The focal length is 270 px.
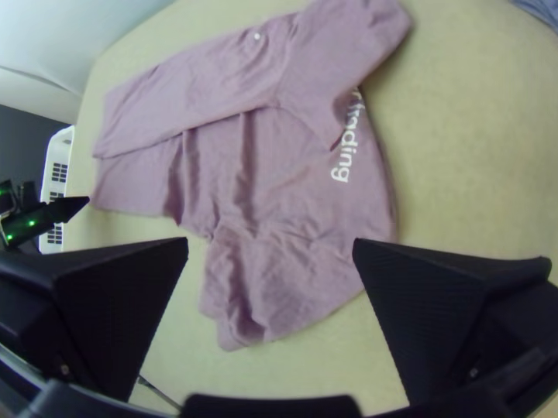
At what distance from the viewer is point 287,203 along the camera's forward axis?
0.26 meters

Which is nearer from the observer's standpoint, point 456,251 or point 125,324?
point 125,324

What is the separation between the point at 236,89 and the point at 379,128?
0.18 m

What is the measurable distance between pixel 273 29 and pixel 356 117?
6.55 inches

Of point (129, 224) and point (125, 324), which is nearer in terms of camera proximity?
point (125, 324)

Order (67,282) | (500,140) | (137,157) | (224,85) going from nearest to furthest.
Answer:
(67,282) → (500,140) → (224,85) → (137,157)

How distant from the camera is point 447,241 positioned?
0.19 metres

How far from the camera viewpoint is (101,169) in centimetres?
46.6

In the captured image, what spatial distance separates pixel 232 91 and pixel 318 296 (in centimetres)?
25.3

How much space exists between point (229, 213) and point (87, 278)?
0.801 feet

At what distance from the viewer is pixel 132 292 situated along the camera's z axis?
6.6cm

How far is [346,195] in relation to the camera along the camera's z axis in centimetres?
23.3

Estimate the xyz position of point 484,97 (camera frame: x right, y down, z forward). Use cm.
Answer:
(18.7, -9.3, 17.0)

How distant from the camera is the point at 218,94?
0.31 metres

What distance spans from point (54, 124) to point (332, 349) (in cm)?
183.4

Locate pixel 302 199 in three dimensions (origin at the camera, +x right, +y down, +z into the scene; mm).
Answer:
(22, -9, 253)

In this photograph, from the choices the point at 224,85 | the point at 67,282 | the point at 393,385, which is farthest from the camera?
the point at 224,85

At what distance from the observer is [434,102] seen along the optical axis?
0.19 meters

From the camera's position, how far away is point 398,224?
0.21 metres

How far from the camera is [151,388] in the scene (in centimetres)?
36.7

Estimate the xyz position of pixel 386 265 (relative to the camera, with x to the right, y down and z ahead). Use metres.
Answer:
(0.036, 0.020, 0.083)

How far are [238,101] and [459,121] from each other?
24.3cm
